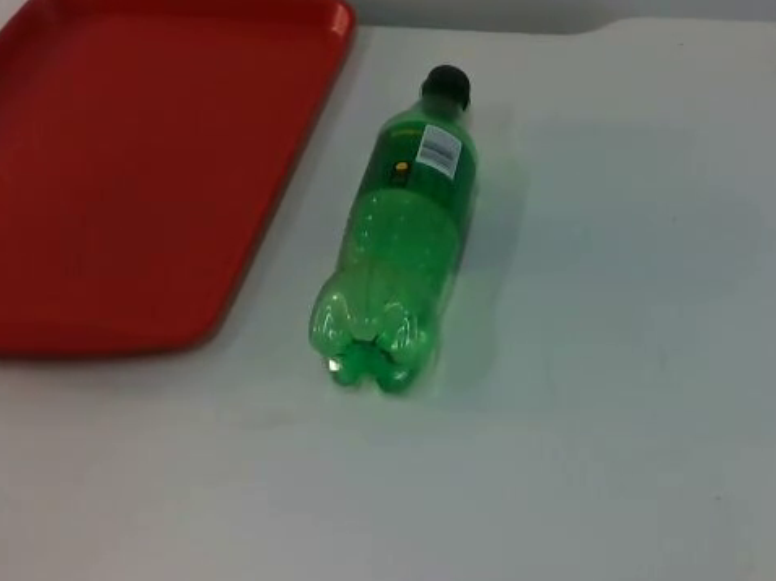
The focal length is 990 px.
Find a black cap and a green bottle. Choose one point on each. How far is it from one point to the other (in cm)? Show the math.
Black cap: pixel (445, 81), depth ≈ 62.3 cm
Green bottle: pixel (380, 304), depth ≈ 48.4 cm
Gap in the image plane ≈ 15.3 cm
Depth gap = 62.3 − 48.4 = 13.9 cm
Distance = √(gap in the image plane² + depth gap²) = √(15.3² + 13.9²) = 20.7 cm
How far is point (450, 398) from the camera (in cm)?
50.5
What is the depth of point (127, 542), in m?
0.456
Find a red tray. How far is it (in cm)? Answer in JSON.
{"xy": [153, 96], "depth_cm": 68.3}
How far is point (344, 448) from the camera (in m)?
0.487
